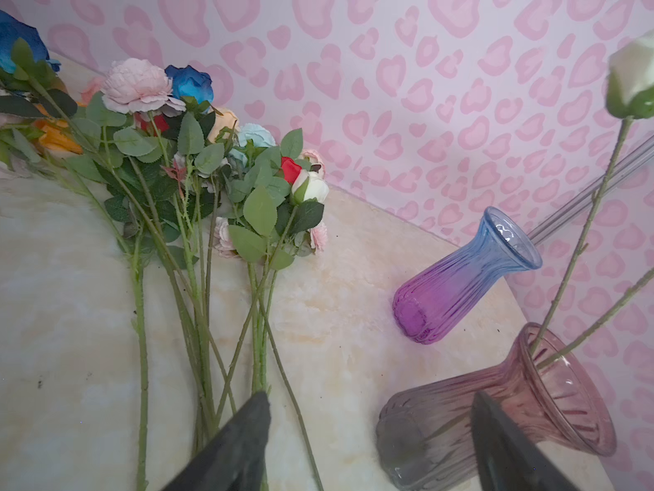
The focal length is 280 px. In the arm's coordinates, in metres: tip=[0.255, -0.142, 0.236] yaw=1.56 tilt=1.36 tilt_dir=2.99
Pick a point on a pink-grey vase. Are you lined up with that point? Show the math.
Pink-grey vase: at (550, 399)
Spot straight below the gripper: below the picture
Offset right in the picture ≈ 0.165 m
Offset up in the picture ≈ 0.043 m
Picture right, in the arm's axes = (cos(yaw), sin(yaw)) = (cos(1.56), sin(1.56)) = (0.011, 1.000)
Picture up, in the arm's axes = (-sin(yaw), cos(yaw)) = (-1.000, 0.011)
Move = offset right × picture right + offset up × picture up = 0.165 × (0.011, 1.000) + 0.043 × (-1.000, 0.011) = (-0.041, 0.165) m
Goal = tip + move = (0.255, -0.142) + (-0.041, 0.165) = (0.214, 0.023) m
Distance to move = √((-0.041)² + 0.165²) = 0.170 m
Lined up (within 0.02 m)? 0.170 ≥ 0.02, so no
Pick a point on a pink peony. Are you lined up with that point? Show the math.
Pink peony: at (136, 87)
Spot straight below the gripper: below the picture
Offset right in the picture ≈ -0.218 m
Offset up in the picture ≈ 0.299 m
Picture right, in the arm's axes = (cos(yaw), sin(yaw)) = (cos(1.56), sin(1.56)) = (0.011, 1.000)
Picture up, in the arm's axes = (-sin(yaw), cos(yaw)) = (-1.000, 0.011)
Move = offset right × picture right + offset up × picture up = -0.218 × (0.011, 1.000) + 0.299 × (-1.000, 0.011) = (-0.301, -0.215) m
Goal = tip + move = (0.255, -0.142) + (-0.301, -0.215) = (-0.046, -0.357) m
Distance to move = √((-0.301)² + (-0.215)²) = 0.370 m
Lined up (within 0.02 m)? 0.370 ≥ 0.02, so no
